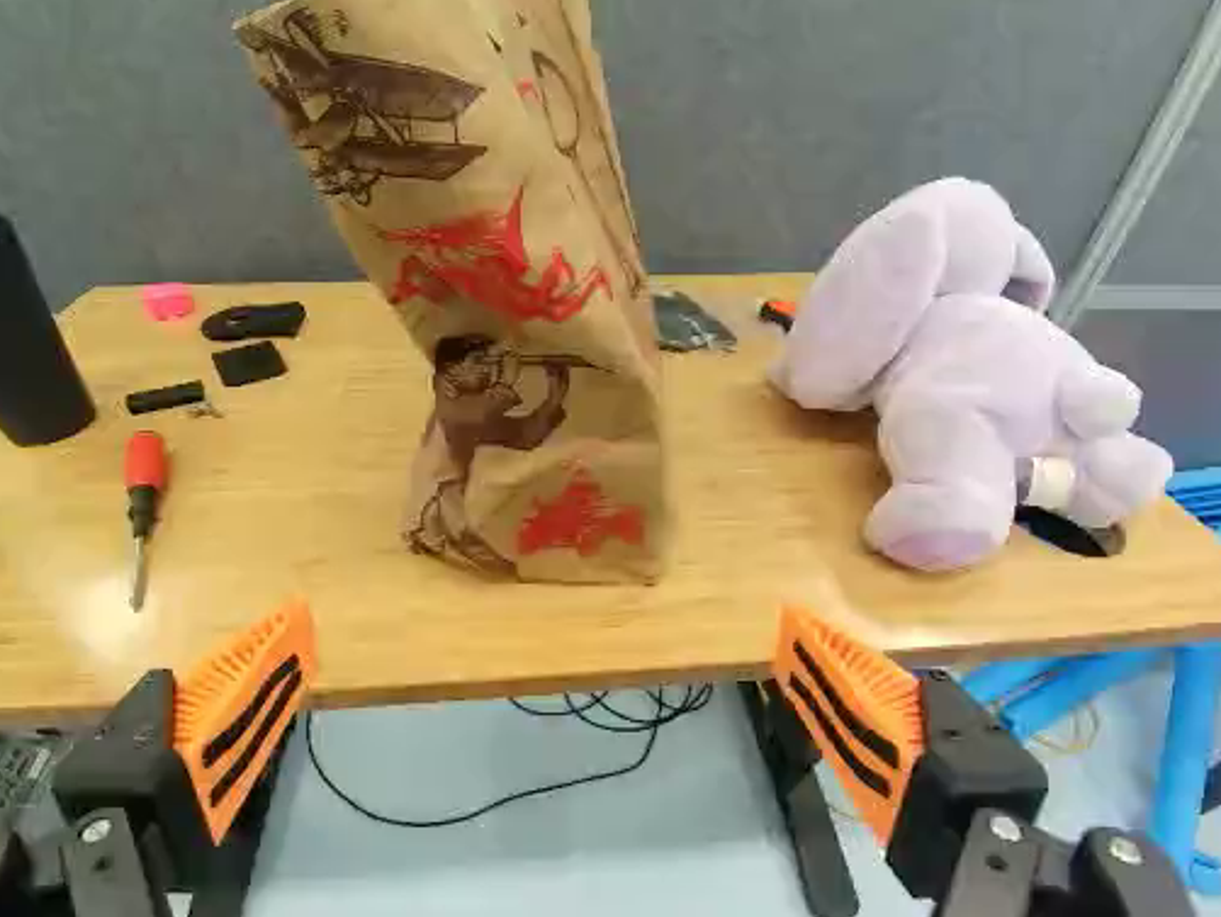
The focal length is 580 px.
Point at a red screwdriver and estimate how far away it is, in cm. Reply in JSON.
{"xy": [147, 451], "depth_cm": 45.0}
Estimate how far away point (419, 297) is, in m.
0.26
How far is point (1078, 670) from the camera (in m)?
1.02
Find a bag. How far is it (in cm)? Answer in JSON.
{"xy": [434, 76], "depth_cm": 19.2}
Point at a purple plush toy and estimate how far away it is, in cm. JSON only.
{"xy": [920, 324], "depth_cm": 42.9}
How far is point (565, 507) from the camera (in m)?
0.34
